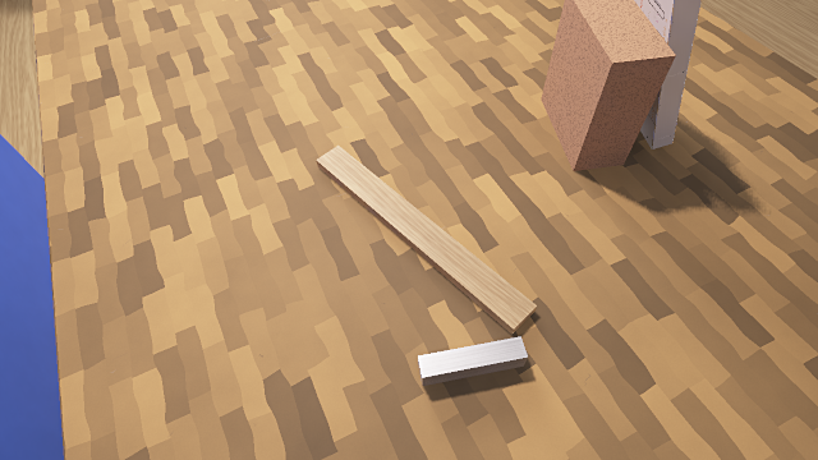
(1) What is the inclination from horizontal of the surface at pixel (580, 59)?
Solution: around 90 deg
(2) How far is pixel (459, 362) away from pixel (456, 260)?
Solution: around 7.4 centimetres
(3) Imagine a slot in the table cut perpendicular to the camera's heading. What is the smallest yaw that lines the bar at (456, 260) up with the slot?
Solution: around 47 deg
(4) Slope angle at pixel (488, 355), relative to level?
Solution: around 0 deg
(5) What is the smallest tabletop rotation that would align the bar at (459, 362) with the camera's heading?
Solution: around 82 deg
